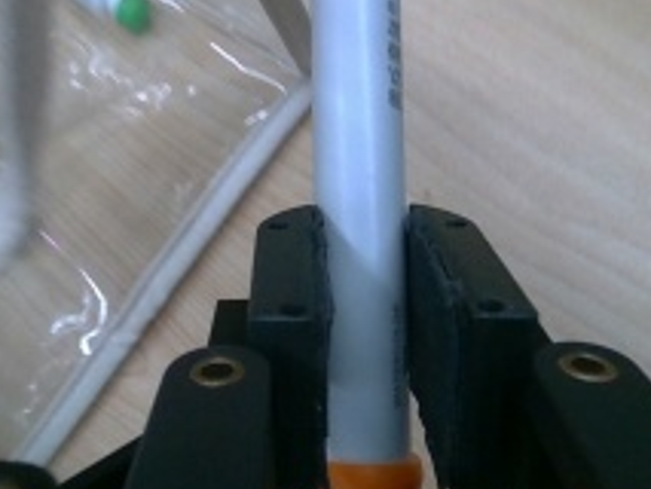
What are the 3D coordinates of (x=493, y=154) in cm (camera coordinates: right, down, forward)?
(5.7, -3.1, 22.5)

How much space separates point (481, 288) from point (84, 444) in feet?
0.569

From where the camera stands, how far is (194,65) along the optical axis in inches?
9.49

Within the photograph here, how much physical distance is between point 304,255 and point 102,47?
191mm

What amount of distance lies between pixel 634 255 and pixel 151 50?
0.599ft

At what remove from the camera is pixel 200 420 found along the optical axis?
0.210 ft

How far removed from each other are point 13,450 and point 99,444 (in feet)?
0.093

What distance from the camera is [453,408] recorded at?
3.11 inches

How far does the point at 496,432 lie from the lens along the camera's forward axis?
0.080 m

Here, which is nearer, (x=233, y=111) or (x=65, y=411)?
(x=65, y=411)

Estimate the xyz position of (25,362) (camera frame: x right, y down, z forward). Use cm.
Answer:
(-10.0, 3.9, 22.0)

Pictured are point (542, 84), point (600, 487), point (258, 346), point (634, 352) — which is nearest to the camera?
point (600, 487)

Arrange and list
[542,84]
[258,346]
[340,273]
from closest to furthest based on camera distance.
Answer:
1. [258,346]
2. [340,273]
3. [542,84]

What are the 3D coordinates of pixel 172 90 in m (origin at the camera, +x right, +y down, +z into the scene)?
(-0.056, -0.057, 0.239)

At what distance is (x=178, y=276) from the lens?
0.704 ft

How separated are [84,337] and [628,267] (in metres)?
0.178

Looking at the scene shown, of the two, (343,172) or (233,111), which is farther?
(233,111)

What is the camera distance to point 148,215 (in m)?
0.229

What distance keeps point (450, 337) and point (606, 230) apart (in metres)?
0.157

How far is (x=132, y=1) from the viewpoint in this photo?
0.235 meters

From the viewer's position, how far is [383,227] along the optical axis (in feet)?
0.350

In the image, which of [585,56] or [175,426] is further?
[585,56]

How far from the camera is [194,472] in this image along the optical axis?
57 mm
